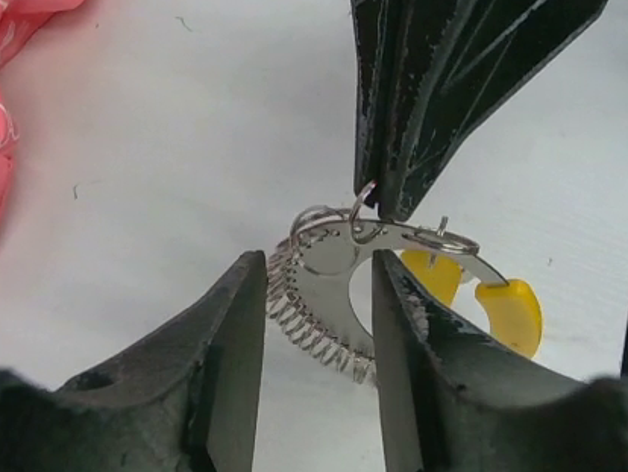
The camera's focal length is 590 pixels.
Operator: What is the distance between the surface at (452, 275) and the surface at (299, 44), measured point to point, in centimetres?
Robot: 24.3 centimetres
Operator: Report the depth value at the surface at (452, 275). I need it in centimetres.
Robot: 18.7 centimetres
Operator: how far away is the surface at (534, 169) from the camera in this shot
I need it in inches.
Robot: 13.5 inches
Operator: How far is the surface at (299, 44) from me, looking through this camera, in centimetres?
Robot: 37.9 centimetres
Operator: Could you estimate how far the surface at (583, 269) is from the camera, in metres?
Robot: 0.317 metres
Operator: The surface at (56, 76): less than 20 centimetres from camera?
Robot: no
